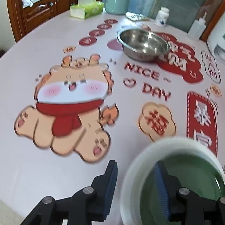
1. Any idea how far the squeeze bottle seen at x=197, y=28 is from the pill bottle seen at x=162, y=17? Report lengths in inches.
6.8
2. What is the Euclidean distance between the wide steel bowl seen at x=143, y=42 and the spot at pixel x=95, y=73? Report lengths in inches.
7.9
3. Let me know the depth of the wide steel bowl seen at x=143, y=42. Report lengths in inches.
15.6
